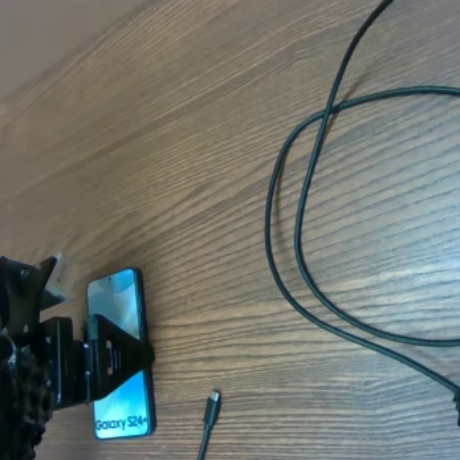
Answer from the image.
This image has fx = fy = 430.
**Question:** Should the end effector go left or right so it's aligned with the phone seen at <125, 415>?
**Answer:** Left

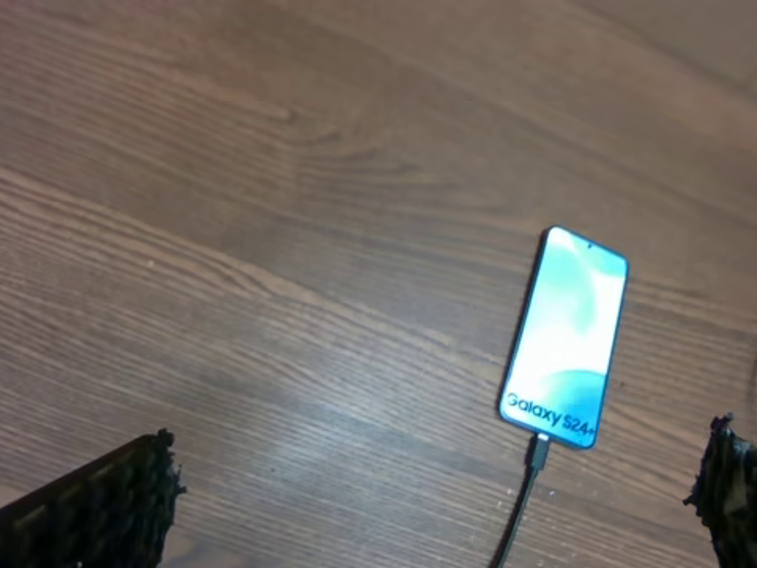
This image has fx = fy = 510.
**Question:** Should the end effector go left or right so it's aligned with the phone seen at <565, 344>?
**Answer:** Right

